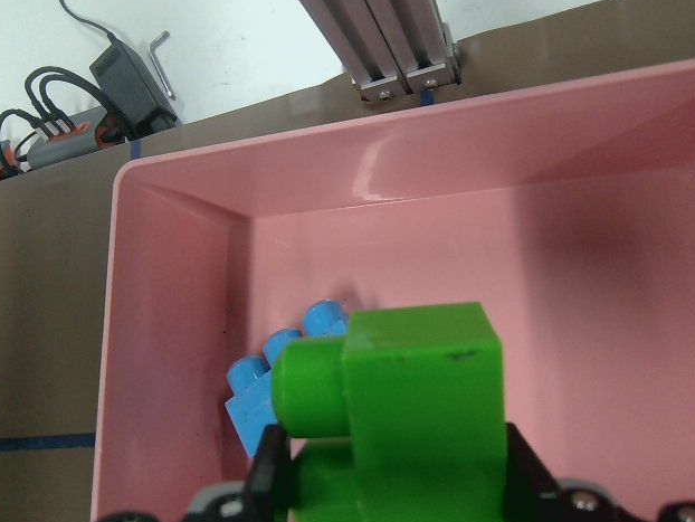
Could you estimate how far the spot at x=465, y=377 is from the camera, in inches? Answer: Roughly 4.9 in
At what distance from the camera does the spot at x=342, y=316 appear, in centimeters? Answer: Roughly 32.1 cm
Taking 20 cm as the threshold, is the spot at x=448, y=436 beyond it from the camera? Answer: No
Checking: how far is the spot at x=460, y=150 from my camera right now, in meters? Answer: Roughly 0.273 m
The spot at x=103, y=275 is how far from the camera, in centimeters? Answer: Roughly 42.7 cm
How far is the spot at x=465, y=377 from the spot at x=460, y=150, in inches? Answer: Roughly 6.9 in
